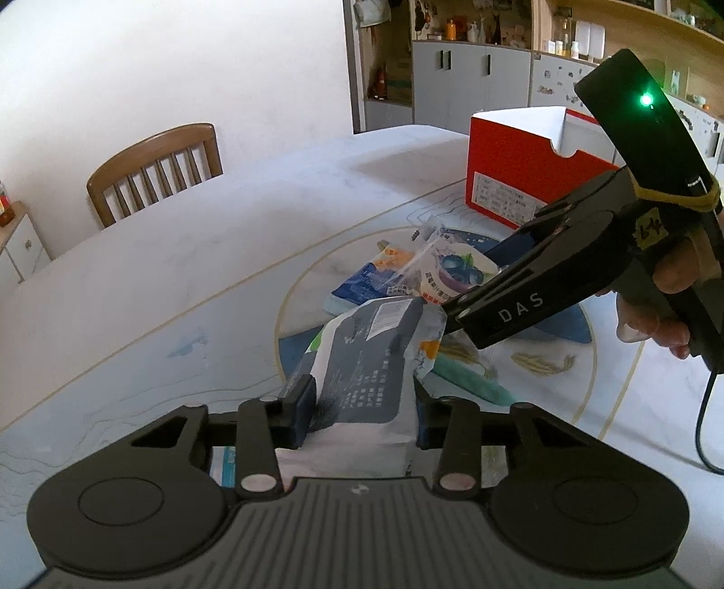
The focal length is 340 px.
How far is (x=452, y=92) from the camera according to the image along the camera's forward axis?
2025 mm

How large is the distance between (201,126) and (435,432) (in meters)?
1.113

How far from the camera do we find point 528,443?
0.226 feet

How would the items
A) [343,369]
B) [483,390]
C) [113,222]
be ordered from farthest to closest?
[113,222] > [483,390] > [343,369]

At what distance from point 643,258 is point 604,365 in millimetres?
134

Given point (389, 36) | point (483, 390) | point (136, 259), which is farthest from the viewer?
point (389, 36)

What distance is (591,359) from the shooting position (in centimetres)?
20.2

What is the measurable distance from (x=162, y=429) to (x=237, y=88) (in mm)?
1197

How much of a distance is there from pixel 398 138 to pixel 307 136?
2.516 ft

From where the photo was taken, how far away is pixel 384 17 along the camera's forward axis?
216.8 centimetres

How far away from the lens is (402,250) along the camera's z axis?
288 mm

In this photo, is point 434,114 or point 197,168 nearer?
point 197,168

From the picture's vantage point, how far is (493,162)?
30.7cm

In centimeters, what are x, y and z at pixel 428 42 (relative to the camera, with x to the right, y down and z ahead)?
(50.4, -190.4, 192.4)

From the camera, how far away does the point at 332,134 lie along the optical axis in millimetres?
1276

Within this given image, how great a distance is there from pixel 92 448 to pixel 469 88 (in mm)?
2516

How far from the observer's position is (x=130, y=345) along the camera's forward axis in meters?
0.239

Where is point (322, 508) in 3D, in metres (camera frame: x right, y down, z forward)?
(-0.006, 0.036, 0.051)

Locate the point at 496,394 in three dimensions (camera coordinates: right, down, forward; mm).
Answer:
(84, 58, 191)

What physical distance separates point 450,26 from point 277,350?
273.6 cm

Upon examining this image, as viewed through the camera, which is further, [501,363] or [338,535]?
[501,363]

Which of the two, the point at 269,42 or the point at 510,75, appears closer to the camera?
the point at 269,42

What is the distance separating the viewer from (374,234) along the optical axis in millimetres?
332
